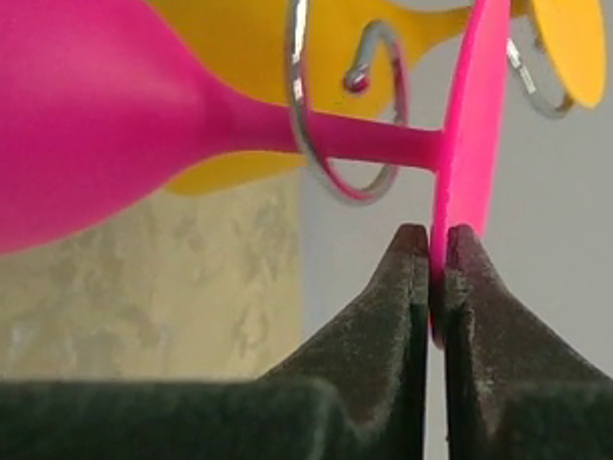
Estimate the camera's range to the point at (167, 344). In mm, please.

I'd say 571 mm.

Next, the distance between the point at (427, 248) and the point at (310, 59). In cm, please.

approx 15.3 cm

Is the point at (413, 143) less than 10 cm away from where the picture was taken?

No.

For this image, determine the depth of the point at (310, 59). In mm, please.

About 265 mm from the camera.

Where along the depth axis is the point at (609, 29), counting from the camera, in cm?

Around 49.3 cm.

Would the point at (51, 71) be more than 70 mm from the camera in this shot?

Yes.

